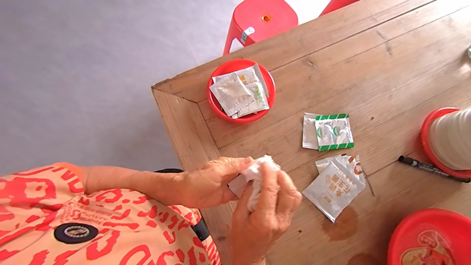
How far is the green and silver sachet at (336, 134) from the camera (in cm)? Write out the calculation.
Edge pixels: (316, 135), (351, 131)
Actual span ~ 7.5 cm
Span in the image = sqrt((351 - 316)**2 + (135 - 131)**2) = 35 px
Focal length ~ 200 px
Depth = focal length * actual span / span in the image = 200 * 7.5 / 35 = 42.9 cm
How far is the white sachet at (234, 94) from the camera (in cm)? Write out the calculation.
Edge pixels: (221, 78), (242, 109)
Actual span ~ 7.9 cm
Span in the image = sqrt((242 - 221)**2 + (109 - 78)**2) = 37 px
Depth = focal length * actual span / span in the image = 200 * 7.9 / 37 = 42.7 cm
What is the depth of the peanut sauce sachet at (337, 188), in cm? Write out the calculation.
Edge pixels: (358, 155), (314, 205)
Actual span ~ 13.0 cm
Span in the image = sqrt((358 - 314)**2 + (205 - 155)**2) = 67 px
Depth = focal length * actual span / span in the image = 200 * 13.0 / 67 = 38.8 cm
